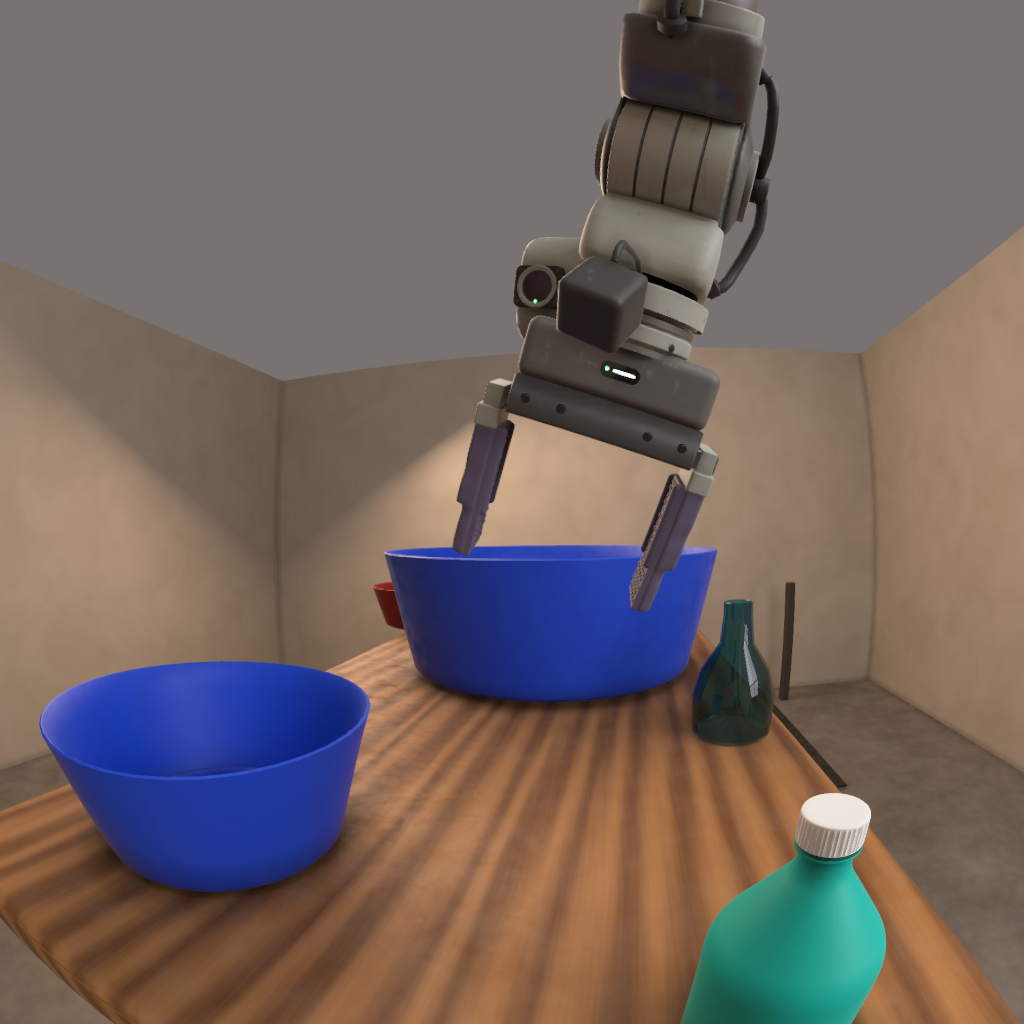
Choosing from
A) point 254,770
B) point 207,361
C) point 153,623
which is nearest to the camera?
point 254,770

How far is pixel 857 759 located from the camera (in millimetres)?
1864

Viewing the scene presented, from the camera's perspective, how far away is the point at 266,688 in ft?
1.849

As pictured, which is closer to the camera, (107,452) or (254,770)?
(254,770)

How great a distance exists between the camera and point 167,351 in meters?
2.613

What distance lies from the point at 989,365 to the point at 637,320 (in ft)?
9.161

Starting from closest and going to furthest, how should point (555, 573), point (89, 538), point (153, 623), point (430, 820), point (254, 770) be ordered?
point (254, 770)
point (430, 820)
point (555, 573)
point (89, 538)
point (153, 623)

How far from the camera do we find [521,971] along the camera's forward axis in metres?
0.251

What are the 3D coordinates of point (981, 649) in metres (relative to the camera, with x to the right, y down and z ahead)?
(2.366, 0.693, 1.737)

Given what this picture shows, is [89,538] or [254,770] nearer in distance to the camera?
[254,770]

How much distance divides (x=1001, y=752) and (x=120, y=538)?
472.1 cm

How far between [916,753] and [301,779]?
275.2 centimetres

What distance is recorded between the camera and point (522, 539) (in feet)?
11.452

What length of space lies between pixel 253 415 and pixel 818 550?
426.5 cm

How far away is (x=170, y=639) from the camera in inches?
104.09

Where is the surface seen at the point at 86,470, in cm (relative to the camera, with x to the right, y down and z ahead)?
(-227.0, -22.1, 205.9)

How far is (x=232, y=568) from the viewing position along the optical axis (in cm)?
330.8

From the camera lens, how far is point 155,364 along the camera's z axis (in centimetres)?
252.3

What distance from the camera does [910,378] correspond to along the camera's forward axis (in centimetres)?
242.1

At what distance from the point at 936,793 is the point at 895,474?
2.100 meters

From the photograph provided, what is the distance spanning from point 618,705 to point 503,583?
0.299 metres

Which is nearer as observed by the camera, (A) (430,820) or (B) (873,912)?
(B) (873,912)

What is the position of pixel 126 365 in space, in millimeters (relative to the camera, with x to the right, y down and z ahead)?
(-2236, -850, 2292)
